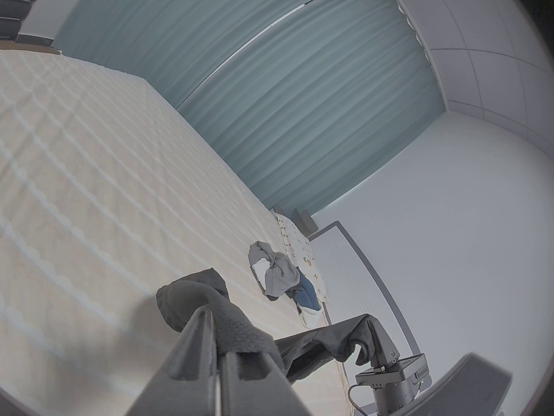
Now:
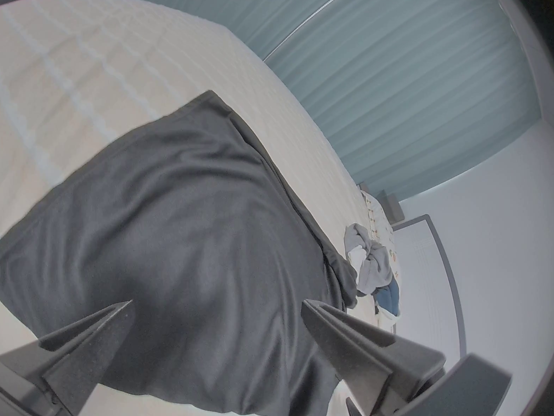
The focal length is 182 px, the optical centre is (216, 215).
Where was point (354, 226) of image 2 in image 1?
[257, 243]
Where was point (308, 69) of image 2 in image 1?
[217, 114]
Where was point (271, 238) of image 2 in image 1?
[164, 261]
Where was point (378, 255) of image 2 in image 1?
[280, 263]
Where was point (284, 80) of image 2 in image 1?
[197, 125]
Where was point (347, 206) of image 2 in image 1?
[253, 228]
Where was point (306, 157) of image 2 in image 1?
[206, 193]
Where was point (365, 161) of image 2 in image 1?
[274, 187]
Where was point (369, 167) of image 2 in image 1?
[279, 191]
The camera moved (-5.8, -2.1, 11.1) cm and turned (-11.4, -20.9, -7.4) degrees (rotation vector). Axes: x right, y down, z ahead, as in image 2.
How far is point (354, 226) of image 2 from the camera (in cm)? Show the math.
In image 1: (257, 243)
Lens distortion: too large to triangulate
Estimated depth ~ 52.1 cm
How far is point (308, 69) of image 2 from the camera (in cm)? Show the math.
In image 1: (217, 114)
Lens distortion: too large to triangulate
Estimated depth ~ 101.4 cm
